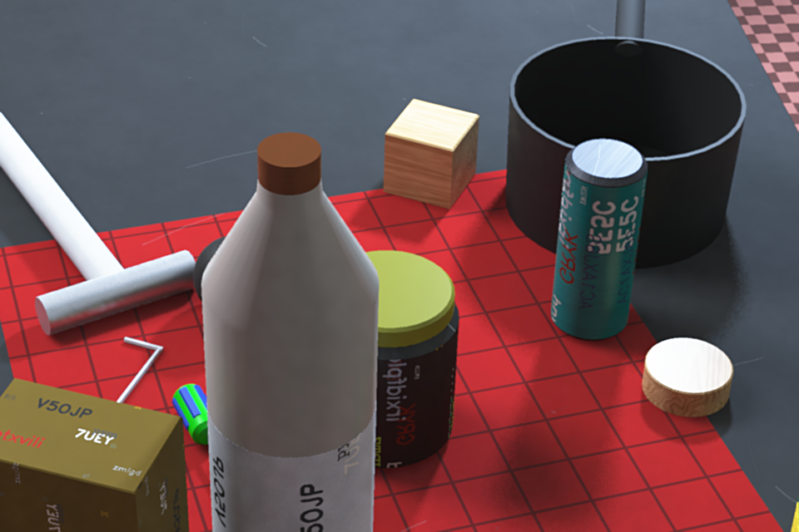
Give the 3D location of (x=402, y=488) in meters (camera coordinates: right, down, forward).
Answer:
(0.002, 0.137, 1.134)

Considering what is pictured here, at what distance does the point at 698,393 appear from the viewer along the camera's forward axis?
3.878 feet

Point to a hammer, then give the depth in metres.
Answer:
(86, 251), 1.280 metres

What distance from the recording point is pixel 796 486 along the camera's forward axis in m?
1.145

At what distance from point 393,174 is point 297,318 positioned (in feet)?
1.667

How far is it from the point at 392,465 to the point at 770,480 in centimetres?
23.6

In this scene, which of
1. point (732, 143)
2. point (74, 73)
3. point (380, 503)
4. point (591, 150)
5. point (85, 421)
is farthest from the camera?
point (74, 73)

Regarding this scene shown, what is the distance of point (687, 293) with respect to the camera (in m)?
1.301

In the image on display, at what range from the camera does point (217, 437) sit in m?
0.945

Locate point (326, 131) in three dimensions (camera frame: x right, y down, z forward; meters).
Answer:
(-0.057, -0.106, 1.457)

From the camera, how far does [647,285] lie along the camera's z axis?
1.307 m

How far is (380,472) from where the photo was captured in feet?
3.756

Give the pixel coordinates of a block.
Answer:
(430, 154)

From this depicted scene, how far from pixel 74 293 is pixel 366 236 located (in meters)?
0.225

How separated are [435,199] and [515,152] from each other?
0.259 feet

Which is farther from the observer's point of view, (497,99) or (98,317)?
(497,99)

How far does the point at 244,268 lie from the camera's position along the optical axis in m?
0.882

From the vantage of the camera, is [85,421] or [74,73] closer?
[85,421]

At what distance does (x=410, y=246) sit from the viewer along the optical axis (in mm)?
1336
